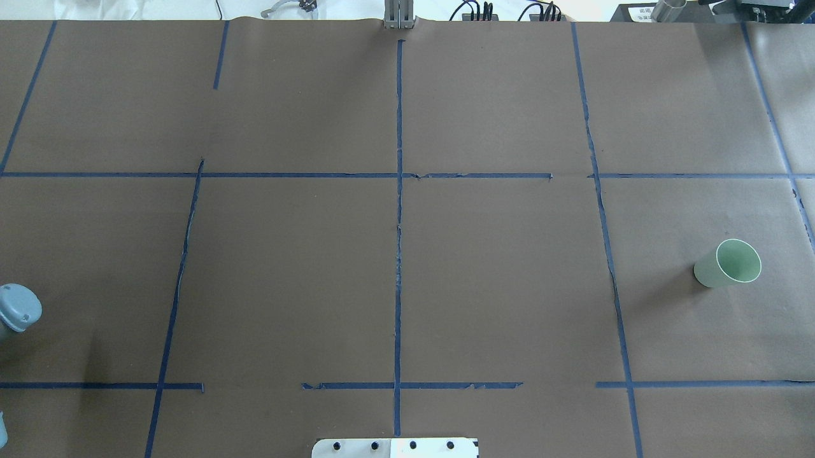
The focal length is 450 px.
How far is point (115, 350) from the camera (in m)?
0.768
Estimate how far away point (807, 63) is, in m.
1.007
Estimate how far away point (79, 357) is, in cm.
76.5
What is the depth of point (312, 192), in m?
0.888
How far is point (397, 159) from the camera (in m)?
0.909
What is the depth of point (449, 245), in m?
0.849
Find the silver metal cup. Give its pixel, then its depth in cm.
(665, 11), 107.5 cm
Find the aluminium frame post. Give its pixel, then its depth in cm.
(398, 14), 99.1 cm
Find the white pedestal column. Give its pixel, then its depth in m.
(361, 447), 0.708 m
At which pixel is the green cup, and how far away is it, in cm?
(735, 260), 79.7 cm
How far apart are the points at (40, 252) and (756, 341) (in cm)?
131.1
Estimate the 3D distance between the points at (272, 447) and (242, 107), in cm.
66.6
